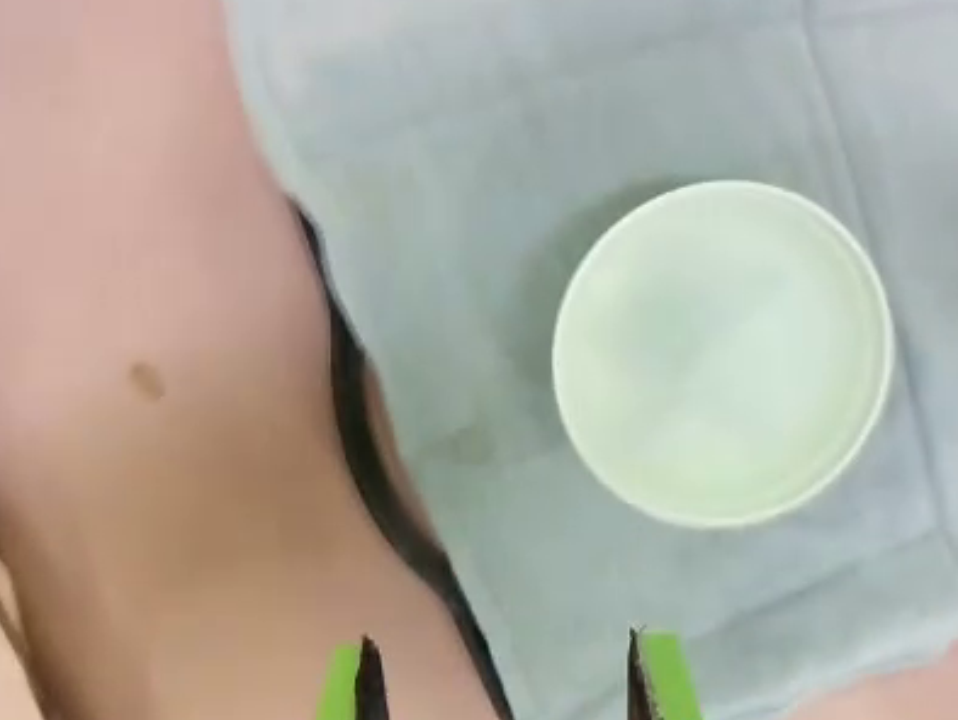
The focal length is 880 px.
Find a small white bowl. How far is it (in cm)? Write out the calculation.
Position in the image: (725, 341)
Edge pixels: (723, 181), (723, 526)
Apparent size = 526 - 181 = 345 px
True size: about 11.4 cm
Depth = focal length * true size / apparent size = 880 * 11.4 / 345 = 29.1 cm
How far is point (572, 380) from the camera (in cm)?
28.3
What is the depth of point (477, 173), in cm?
30.4
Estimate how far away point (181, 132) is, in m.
0.286
